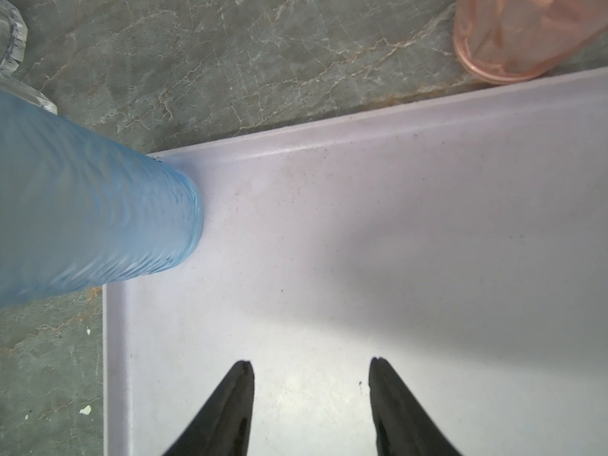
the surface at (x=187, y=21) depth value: 0.185 meters
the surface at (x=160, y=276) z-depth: 0.179 meters
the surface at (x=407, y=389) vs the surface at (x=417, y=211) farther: The surface at (x=417, y=211)
